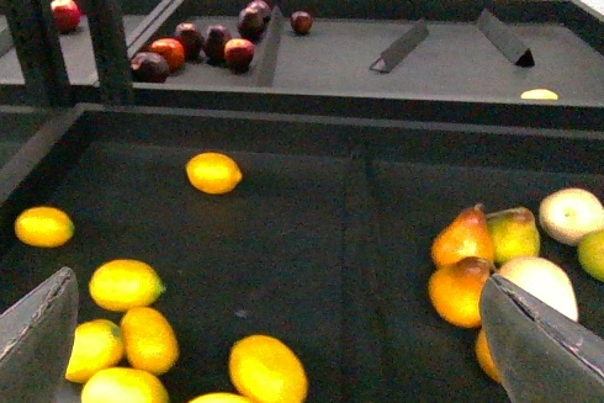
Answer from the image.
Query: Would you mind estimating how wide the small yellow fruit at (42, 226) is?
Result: About 7.9 centimeters.
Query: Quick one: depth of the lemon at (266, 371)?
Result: About 47.7 centimeters.
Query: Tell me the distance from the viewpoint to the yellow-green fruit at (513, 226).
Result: About 61.3 centimeters.
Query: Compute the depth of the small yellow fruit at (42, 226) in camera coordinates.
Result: About 69.1 centimeters.
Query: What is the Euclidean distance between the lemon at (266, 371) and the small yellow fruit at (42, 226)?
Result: About 39.1 centimeters.
